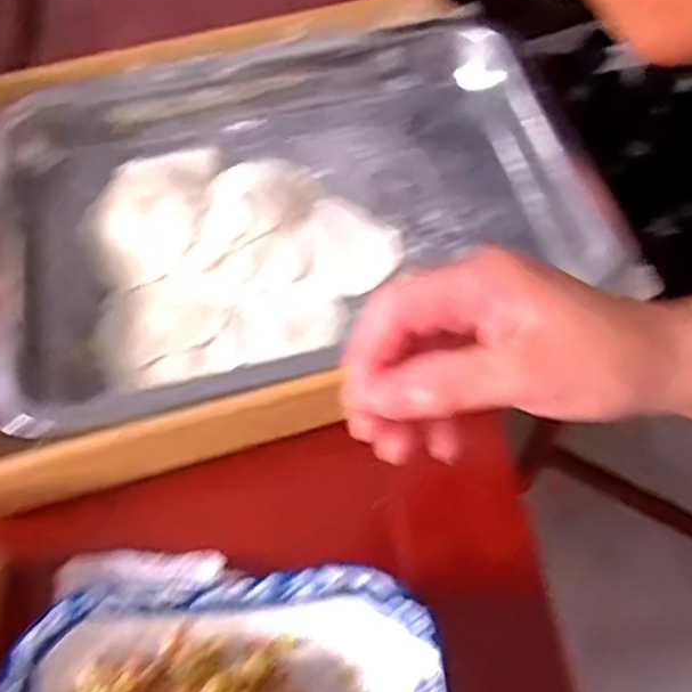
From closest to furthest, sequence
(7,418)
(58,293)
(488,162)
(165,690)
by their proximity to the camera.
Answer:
(165,690)
(7,418)
(58,293)
(488,162)

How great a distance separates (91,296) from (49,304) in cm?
2.4

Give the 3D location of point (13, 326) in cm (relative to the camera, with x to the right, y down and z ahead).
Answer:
(-17.8, -1.0, 42.6)

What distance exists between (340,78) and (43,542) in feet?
1.192

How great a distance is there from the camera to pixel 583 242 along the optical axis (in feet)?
1.542

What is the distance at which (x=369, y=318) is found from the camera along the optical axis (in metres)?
0.314

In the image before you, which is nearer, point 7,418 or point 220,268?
point 7,418

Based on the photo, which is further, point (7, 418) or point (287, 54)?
point (287, 54)

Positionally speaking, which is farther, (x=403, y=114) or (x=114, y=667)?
(x=403, y=114)

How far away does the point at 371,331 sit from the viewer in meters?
0.312

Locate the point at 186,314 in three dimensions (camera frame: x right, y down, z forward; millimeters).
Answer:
(-93, -18, 464)

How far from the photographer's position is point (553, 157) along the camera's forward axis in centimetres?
49.3

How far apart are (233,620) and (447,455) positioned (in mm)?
122

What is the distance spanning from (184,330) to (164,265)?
0.048 m

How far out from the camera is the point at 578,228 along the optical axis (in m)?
0.475

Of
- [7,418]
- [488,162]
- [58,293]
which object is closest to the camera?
[7,418]

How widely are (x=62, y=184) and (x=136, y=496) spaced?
0.731 feet

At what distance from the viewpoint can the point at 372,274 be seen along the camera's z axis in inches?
18.79

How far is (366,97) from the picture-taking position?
1.828 ft

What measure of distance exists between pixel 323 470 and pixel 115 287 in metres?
0.170

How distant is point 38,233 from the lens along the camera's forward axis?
0.488m

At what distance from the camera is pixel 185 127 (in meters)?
0.544

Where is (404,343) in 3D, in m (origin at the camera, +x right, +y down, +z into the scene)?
(0.023, -0.001, 0.311)
